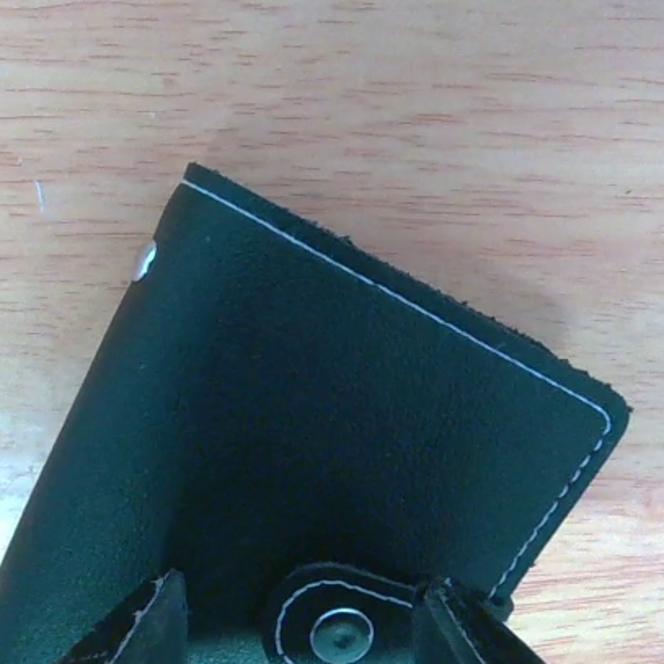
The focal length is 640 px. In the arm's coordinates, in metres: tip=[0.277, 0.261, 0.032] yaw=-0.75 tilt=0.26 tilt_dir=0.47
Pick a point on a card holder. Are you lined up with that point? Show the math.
Card holder: pixel (317, 405)
Where the gripper would land: (299, 610)
Error right in the picture: about 0.003 m
Error up in the picture: about 0.031 m
Picture right, in the arm's axes = (cos(yaw), sin(yaw)) = (cos(-0.75), sin(-0.75)) = (0.732, -0.682)
Picture up, in the arm's axes = (-sin(yaw), cos(yaw)) = (0.682, 0.732)
Move = error right * picture right + error up * picture up = 0.003 * (0.732, -0.682) + 0.031 * (0.682, 0.732) = (0.023, 0.021) m
New position = tip + move = (0.277, 0.261) + (0.023, 0.021) = (0.300, 0.282) m
Distance to move = sqrt(0.023^2 + 0.021^2) = 0.031 m
Lined up (within 0.02 m)? 0.031 >= 0.02, so no
